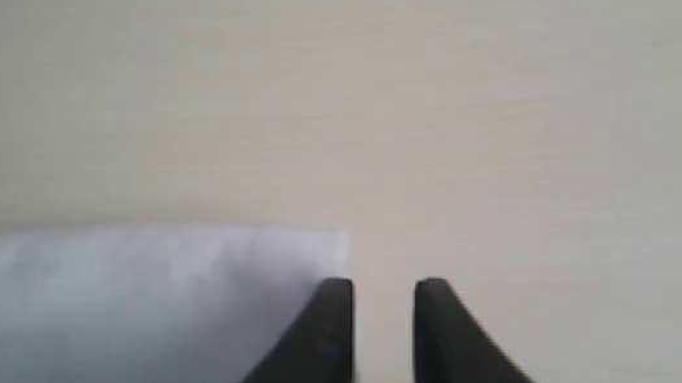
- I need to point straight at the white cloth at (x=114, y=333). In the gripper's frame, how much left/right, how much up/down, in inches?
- 2.8 in to the left, 1.4 in down
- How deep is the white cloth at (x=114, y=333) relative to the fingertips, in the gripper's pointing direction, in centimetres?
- 4.3 cm
